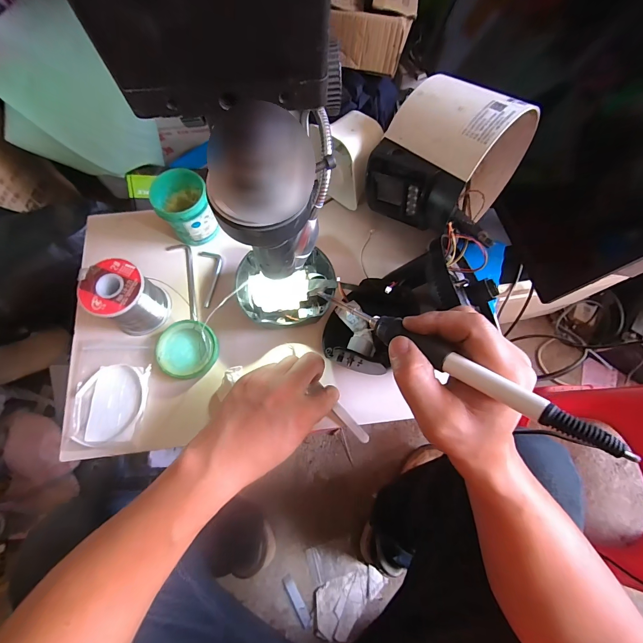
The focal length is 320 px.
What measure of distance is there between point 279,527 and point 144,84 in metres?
0.80

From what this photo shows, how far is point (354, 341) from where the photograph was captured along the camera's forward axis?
31.8 cm

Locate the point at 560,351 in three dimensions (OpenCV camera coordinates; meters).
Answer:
(0.607, 0.077, 0.816)

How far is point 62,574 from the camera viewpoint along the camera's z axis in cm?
23.9

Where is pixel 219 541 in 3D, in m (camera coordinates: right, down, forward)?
(-0.161, 0.348, 0.507)

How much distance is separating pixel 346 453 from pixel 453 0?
40.76 inches

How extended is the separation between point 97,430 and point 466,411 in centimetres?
36.4

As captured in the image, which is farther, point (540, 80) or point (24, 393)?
point (540, 80)

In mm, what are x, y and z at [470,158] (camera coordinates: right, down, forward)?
(133, -147, 288)

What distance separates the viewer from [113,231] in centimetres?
42.1

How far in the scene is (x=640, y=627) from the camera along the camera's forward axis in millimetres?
249

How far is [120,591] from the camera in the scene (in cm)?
23.6

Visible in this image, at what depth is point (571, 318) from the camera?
83.8cm

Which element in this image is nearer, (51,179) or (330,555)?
(330,555)

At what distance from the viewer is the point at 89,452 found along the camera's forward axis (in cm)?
33.0

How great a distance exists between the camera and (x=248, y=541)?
0.56 metres

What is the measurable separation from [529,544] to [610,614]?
0.268 feet

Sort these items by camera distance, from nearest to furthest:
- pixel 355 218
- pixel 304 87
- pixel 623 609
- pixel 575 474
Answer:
1. pixel 304 87
2. pixel 623 609
3. pixel 575 474
4. pixel 355 218

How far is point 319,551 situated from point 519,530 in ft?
1.93

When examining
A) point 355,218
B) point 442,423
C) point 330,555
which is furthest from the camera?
point 330,555

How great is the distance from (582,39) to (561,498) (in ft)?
4.87

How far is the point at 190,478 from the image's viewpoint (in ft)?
0.83

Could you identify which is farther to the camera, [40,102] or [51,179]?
[51,179]
